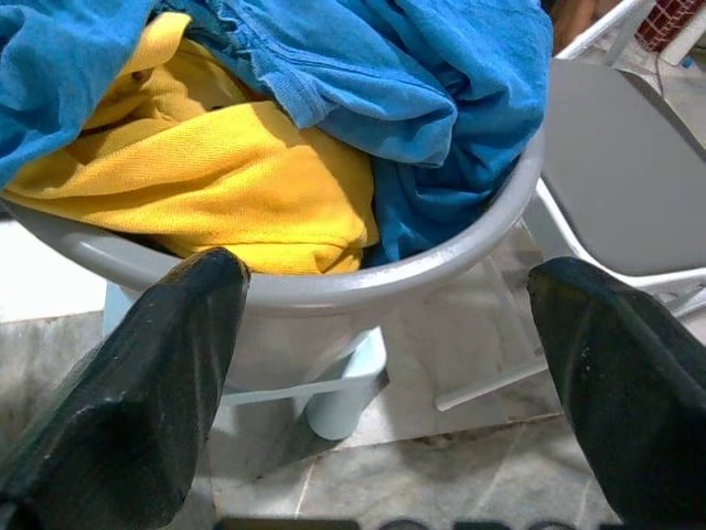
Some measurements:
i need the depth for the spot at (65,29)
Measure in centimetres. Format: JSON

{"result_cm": 14.8}

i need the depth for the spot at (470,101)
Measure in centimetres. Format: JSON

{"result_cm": 23.2}

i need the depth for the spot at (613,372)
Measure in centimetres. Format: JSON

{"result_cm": 7.2}

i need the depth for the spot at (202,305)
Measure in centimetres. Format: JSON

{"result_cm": 7.5}

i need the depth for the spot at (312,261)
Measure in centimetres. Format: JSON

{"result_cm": 20.9}

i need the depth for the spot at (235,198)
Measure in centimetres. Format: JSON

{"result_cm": 19.2}

